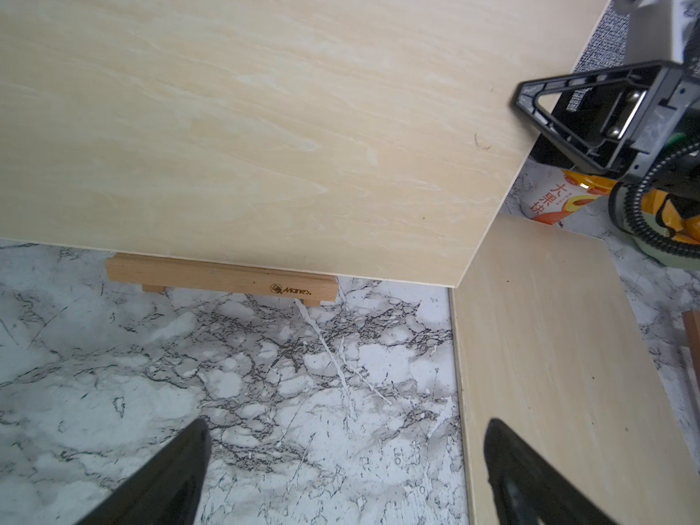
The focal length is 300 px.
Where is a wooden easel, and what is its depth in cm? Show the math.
Location: (154, 272)
Endpoints: (106, 269), (337, 293)
Span in pixels = sqrt((337 - 106)^2 + (293 - 269)^2) = 232 px
True span: about 19.3 cm
Depth = focal length * true span / span in pixels = 300 * 19.3 / 232 = 25.0 cm
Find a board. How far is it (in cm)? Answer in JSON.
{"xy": [554, 362], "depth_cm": 36.1}
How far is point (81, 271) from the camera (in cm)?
27.7
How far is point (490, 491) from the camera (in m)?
0.280
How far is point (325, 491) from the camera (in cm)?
24.9
